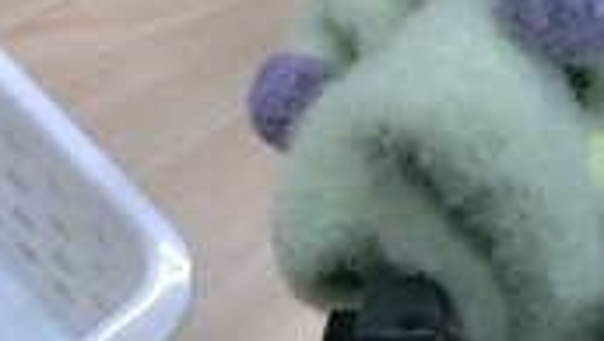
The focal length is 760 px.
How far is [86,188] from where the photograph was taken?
0.154 m

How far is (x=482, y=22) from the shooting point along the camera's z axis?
106mm

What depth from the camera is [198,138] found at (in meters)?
0.267

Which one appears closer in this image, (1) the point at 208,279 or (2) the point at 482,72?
(2) the point at 482,72

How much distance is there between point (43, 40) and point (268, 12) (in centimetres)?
8.1

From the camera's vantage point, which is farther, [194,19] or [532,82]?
[194,19]

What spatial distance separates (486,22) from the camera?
0.349 ft

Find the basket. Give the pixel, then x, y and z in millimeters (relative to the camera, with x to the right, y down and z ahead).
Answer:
(82,254), at (-46, 18, 175)

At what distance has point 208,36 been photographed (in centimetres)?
29.5

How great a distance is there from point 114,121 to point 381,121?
193 mm

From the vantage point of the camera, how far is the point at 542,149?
79 millimetres

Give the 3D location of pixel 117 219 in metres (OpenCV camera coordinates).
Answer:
(-0.033, 0.009, 0.151)

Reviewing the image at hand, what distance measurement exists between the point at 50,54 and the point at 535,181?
8.93 inches

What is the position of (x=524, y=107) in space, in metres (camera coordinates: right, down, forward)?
(0.028, -0.008, 0.093)

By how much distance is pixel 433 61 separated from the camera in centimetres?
9.5

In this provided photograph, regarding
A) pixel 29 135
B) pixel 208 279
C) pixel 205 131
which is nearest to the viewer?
pixel 29 135

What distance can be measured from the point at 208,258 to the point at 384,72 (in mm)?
161

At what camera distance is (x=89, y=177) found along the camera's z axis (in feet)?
0.502
